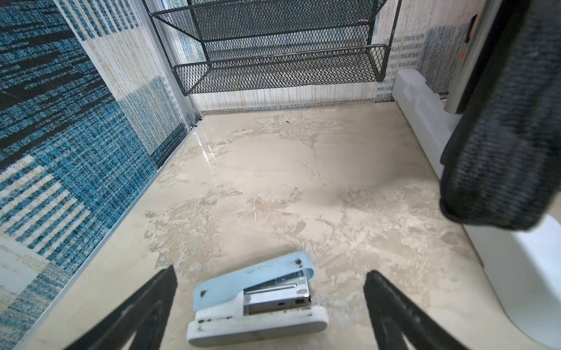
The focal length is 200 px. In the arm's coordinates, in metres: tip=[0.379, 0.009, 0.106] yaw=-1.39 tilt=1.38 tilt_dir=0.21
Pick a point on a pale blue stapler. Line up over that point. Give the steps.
Pale blue stapler: at (254, 298)
Going straight down, the gripper lands at: (284, 326)
Gap right in the image ≈ -0.024 m
Gap up in the image ≈ 0.021 m
Image right, in the arm's axes = (cos(yaw), sin(yaw)) = (cos(-1.39), sin(-1.39)) = (0.180, -0.984)
Image up, in the arm's axes = (-sin(yaw), cos(yaw)) = (0.984, 0.180)
Move = gap right · image right + gap up · image up = -0.024 · (0.180, -0.984) + 0.021 · (0.984, 0.180) = (0.016, 0.027) m
New position = tip + move = (0.379, 0.009) + (0.016, 0.027) = (0.395, 0.036) m
Length of the move = √(0.016² + 0.027²) = 0.031 m
Lined up already (within 0.02 m)? 0.031 ≥ 0.02, so no
